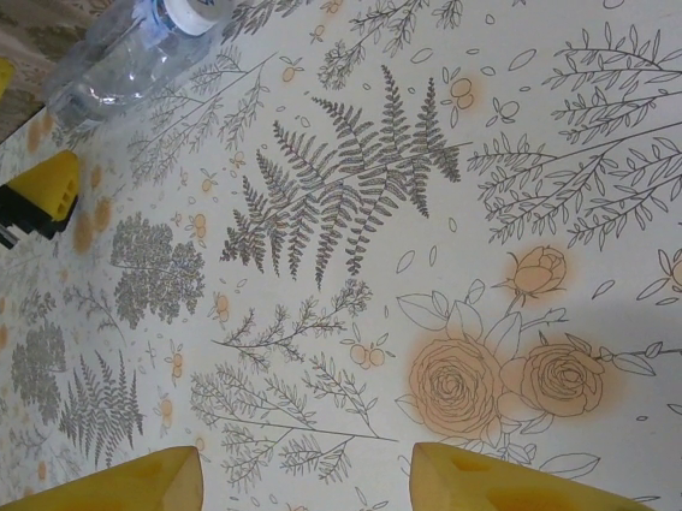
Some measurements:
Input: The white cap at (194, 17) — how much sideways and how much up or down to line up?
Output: 6.2cm to the left, then 10.1cm up
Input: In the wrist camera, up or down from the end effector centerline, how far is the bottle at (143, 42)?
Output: 8.9cm up
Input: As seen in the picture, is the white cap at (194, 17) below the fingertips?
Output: no
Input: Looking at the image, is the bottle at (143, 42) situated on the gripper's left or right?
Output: left
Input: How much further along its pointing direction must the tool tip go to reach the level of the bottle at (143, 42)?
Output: 27.7cm
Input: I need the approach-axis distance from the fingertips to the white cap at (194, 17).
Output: 24.9cm
